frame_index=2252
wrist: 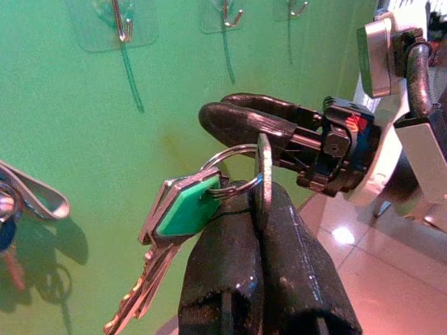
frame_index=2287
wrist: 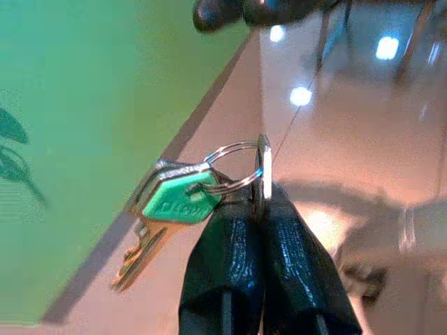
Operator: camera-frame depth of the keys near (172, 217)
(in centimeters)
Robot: 8.4 centimeters
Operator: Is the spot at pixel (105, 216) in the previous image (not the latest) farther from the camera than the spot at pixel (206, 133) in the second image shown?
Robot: Nope
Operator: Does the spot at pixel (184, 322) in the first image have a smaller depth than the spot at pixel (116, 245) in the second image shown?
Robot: Yep
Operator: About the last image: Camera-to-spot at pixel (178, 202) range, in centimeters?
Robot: 8.2 centimeters
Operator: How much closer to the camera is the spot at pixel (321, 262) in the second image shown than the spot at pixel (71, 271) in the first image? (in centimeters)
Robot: 14.5 centimeters
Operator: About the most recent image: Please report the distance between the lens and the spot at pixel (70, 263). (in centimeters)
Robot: 30.1 centimeters
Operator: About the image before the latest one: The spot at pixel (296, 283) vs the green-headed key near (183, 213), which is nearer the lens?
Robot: The spot at pixel (296, 283)
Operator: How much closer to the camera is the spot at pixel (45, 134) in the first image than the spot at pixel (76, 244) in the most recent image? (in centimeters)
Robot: 13.8 centimeters
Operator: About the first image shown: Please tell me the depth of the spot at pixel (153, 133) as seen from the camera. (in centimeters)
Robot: 22.1 centimeters
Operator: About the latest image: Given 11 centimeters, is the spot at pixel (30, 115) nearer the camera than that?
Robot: Nope
